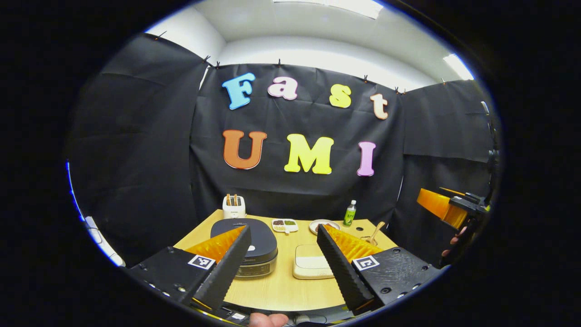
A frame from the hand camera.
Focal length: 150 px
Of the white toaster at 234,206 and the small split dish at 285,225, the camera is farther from the small split dish.
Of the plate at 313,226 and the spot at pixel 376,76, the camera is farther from the spot at pixel 376,76.
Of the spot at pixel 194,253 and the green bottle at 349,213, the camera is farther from the green bottle at 349,213.
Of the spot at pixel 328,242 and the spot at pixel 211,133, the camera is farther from the spot at pixel 211,133.
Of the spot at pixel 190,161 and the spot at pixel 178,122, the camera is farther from the spot at pixel 190,161.
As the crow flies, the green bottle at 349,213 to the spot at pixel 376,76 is 145.4 centimetres.
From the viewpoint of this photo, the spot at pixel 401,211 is 83.7 centimetres away.
